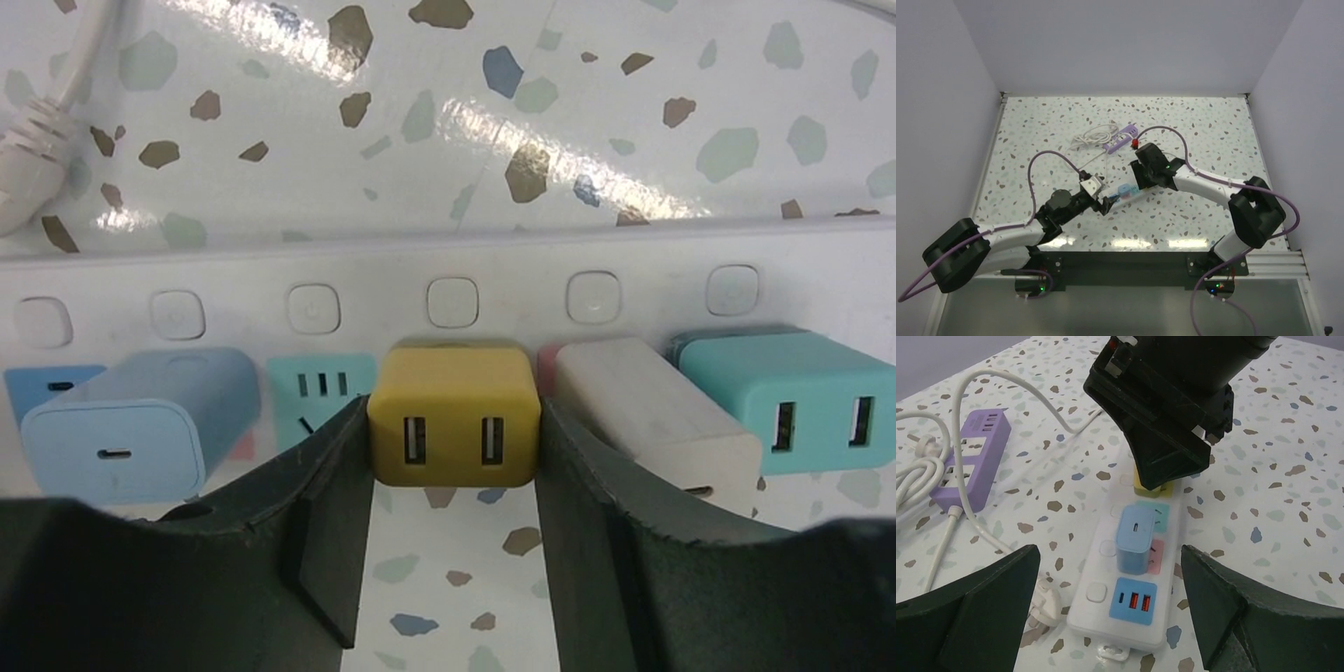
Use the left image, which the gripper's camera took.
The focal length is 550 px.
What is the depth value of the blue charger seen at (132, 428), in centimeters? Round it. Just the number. 13
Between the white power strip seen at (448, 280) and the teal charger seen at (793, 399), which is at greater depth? white power strip
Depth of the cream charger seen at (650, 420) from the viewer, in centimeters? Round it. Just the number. 12
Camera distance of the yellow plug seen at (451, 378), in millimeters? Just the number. 135
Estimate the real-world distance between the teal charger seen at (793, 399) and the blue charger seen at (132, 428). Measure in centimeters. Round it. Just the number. 15
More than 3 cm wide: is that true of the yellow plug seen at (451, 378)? yes
